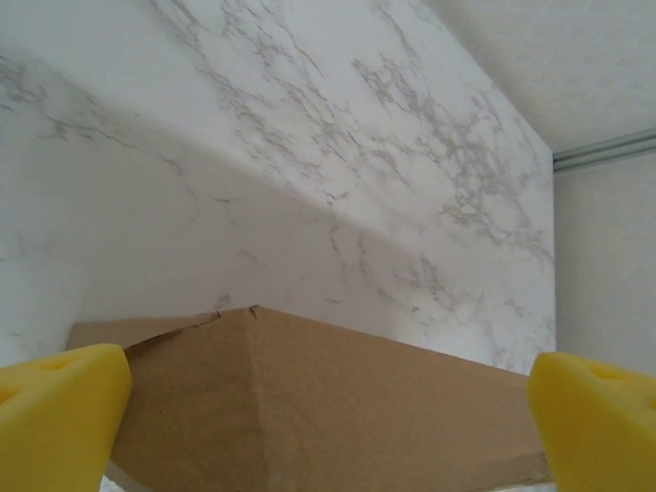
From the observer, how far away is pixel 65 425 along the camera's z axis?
74mm

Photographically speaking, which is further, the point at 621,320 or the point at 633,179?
the point at 633,179

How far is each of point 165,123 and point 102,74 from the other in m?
0.04

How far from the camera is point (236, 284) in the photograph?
0.944 feet

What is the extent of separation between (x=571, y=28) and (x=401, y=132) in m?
0.32

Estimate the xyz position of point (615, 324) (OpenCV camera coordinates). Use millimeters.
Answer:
(501, 137, 701)

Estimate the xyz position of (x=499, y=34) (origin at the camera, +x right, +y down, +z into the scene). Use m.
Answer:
(0.249, -0.306, 0.578)

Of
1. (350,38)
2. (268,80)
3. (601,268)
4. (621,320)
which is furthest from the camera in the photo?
(601,268)

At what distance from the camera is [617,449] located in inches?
2.67

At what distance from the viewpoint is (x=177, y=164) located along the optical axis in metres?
0.27

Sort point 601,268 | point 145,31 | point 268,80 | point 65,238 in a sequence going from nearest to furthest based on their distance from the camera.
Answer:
point 65,238
point 145,31
point 268,80
point 601,268

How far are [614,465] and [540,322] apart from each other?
67.4cm

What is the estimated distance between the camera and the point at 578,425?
0.256ft

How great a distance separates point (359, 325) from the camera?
14.52 inches

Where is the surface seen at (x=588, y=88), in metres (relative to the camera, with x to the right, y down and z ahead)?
(0.424, -0.257, 0.652)

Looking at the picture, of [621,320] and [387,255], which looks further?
[621,320]

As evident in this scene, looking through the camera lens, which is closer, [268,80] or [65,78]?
[65,78]

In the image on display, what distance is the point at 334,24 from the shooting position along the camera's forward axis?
1.282ft

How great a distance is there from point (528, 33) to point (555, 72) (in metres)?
0.10

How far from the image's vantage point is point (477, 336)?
0.51 meters

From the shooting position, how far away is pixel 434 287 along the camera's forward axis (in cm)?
46.0

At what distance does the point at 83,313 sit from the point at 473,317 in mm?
438

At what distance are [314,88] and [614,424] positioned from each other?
0.35m
